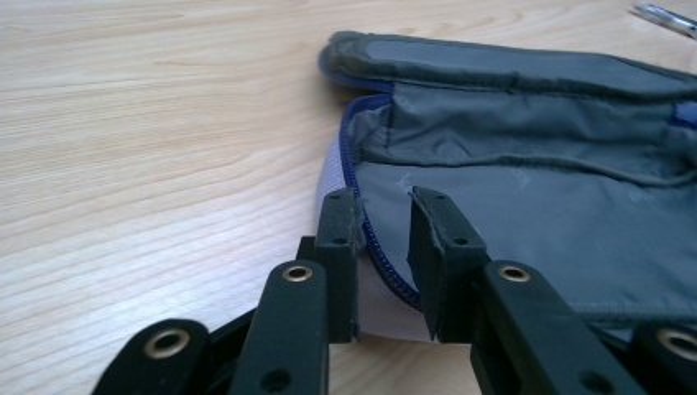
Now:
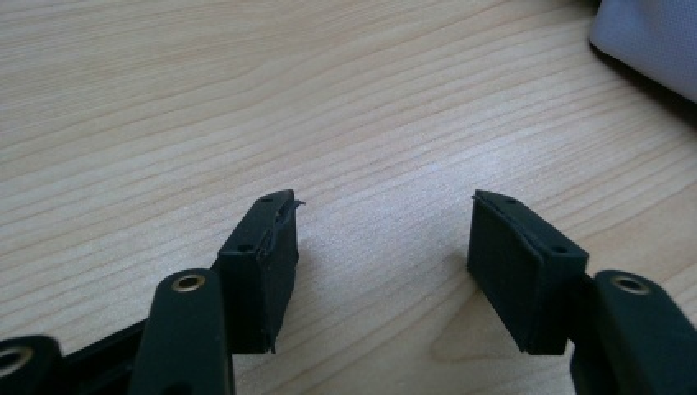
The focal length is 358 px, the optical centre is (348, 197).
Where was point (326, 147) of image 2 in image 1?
[303, 231]
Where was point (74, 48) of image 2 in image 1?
[85, 128]
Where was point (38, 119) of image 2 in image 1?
[51, 193]
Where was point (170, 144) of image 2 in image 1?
[171, 222]
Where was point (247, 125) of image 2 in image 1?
[238, 209]
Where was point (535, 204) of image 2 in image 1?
hidden
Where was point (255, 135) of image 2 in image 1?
[245, 218]
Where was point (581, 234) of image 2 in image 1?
hidden
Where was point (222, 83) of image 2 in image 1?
[217, 169]
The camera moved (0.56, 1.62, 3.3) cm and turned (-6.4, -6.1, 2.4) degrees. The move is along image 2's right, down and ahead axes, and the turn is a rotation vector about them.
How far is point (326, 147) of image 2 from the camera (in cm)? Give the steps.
Match in image 1: (303, 231)
Lens distortion: small
Corrected for the turn = (303, 231) rotated by (6.4, 6.1, -2.4) degrees = (342, 192)
Parallax in y = 192 − 147 = 45 px
Pixels from centre = 192 − 197 = -5 px
Depth = (focal length × move down − pixels from centre × move ahead) / parallax = (358 × 1.62 − (-5) × 3.3) / 45 = (579.96 − (-16.5)) / 45 = 596.46 / 45 = 13.3 cm
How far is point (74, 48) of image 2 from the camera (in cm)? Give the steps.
Match in image 1: (85, 128)
Lens distortion: small
Corrected for the turn = (85, 128) rotated by (6.4, 6.1, -2.4) degrees = (131, 102)
Parallax in x = 131 − 74 = 57 px
Pixels from centre = 131 − 348 = -217 px
Depth = (focal length × move right − pixels from centre × move ahead) / parallax = (358 × 0.56 − (-217) × 3.3) / 57 = (200.48 − (-716.1)) / 57 = 916.58 / 57 = 16.1 cm
